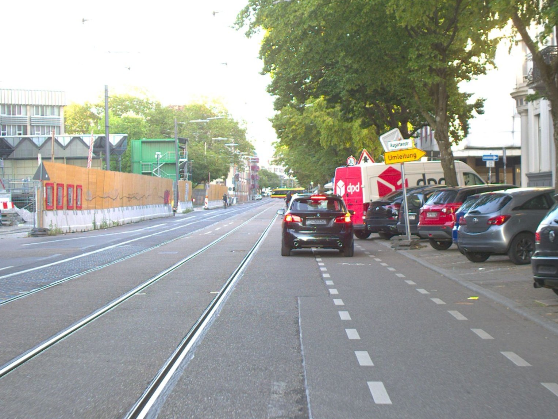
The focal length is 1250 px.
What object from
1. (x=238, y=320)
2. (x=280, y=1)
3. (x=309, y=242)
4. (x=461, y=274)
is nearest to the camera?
(x=238, y=320)

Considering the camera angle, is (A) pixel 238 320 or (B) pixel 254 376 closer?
(B) pixel 254 376

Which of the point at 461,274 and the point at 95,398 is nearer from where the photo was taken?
the point at 95,398

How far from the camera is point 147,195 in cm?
7848

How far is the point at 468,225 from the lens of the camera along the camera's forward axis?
25.4 meters

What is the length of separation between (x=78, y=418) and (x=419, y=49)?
28.8 m

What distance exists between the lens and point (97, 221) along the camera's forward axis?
59422 millimetres

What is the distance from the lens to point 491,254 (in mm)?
25678

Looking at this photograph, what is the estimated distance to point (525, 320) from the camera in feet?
49.9

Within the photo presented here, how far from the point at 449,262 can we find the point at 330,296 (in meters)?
8.55

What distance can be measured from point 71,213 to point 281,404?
150 feet

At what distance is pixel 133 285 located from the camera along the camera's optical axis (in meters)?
21.1

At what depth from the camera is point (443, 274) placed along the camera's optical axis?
2389 cm

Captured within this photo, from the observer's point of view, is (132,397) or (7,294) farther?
(7,294)

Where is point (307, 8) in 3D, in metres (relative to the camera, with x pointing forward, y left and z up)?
(32.46, -0.74, 5.16)

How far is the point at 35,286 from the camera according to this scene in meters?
21.4

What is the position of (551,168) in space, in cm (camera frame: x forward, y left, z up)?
(4878, -1057, 157)

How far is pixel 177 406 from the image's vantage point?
29.6 feet

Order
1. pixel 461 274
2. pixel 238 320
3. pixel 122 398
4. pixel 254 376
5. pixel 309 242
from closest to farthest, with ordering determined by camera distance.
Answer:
pixel 122 398, pixel 254 376, pixel 238 320, pixel 461 274, pixel 309 242

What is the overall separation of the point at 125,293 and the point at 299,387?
9870 mm

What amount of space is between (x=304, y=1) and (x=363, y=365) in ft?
84.7

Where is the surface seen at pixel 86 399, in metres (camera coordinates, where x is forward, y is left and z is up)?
(9.34, 1.44, -1.41)

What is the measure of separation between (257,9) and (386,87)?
7.12 meters
